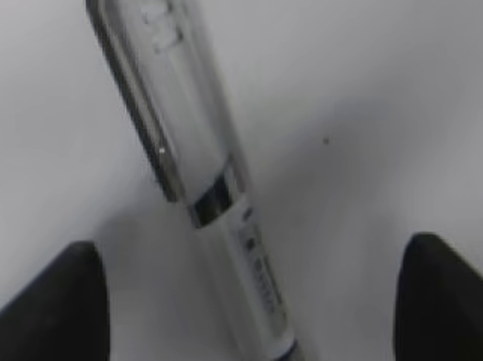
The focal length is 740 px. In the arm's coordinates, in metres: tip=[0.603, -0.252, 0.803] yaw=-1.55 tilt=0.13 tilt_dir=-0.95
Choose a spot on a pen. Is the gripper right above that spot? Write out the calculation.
Pen: pixel (139, 14)
Going straight down, the gripper lands at: (246, 250)
Gap right in the picture ≈ -0.016 m
Gap up in the picture ≈ 0.043 m
Picture right, in the arm's axes = (cos(yaw), sin(yaw)) = (cos(-1.55), sin(-1.55)) = (0.021, -1.000)
Picture up, in the arm's axes = (-sin(yaw), cos(yaw)) = (1.000, 0.021)
Move = gap right × picture right + gap up × picture up = -0.016 × (0.021, -1.000) + 0.043 × (1.000, 0.021) = (0.043, 0.017) m
Goal = tip + move = (0.603, -0.252) + (0.043, 0.017) = (0.646, -0.235) m
Length of the move = √(0.043² + 0.017²) = 0.046 m
Lined up (within 0.02 m)? 0.046 ≥ 0.02, so no
